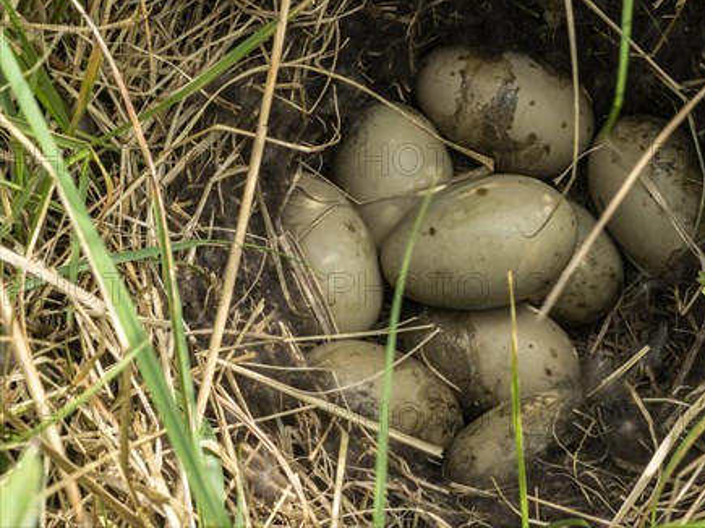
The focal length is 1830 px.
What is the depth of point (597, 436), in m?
0.552
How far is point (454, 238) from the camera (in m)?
0.562
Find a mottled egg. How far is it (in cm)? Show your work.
Pixel: (483, 243)
Opposite edges: (383, 271), (574, 217)
Size in pixels = sqrt((574 - 383)^2 + (271 - 217)^2) = 198 px
Actual size: about 6.1 cm
Distance from the camera = focal length * actual size / size in pixels = 1830 * 6.1 / 198 = 56.4 cm
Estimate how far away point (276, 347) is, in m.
0.538
